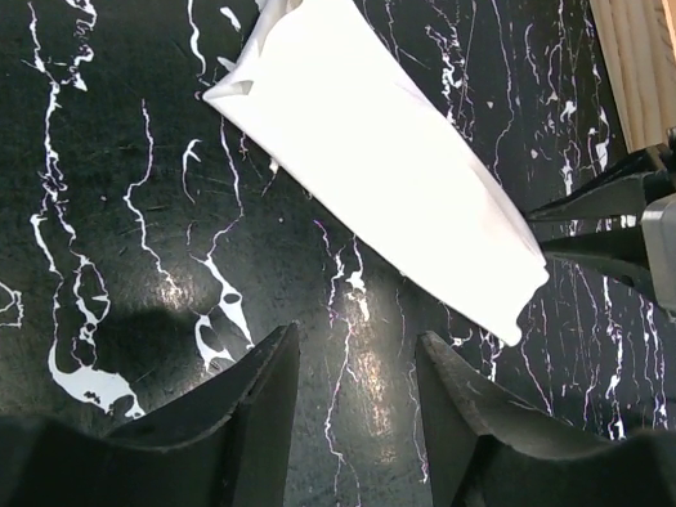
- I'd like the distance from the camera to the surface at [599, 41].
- 0.38m.
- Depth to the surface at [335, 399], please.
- 0.25m.
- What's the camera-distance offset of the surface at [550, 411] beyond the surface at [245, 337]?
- 0.10m.
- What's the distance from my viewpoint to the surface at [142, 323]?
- 0.21m.
